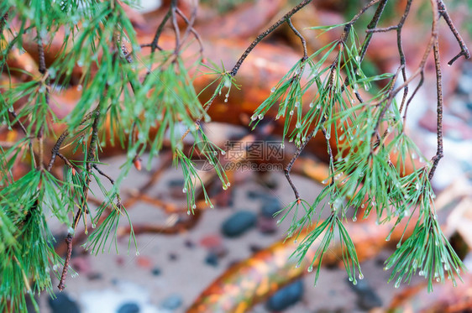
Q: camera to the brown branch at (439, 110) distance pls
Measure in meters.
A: ~0.481 meters
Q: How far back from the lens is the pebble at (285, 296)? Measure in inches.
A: ~34.2 inches
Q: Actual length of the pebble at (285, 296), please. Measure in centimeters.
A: ~6.0 centimeters
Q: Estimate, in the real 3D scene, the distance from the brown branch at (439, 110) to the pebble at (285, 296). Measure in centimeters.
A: ~46.3 centimeters
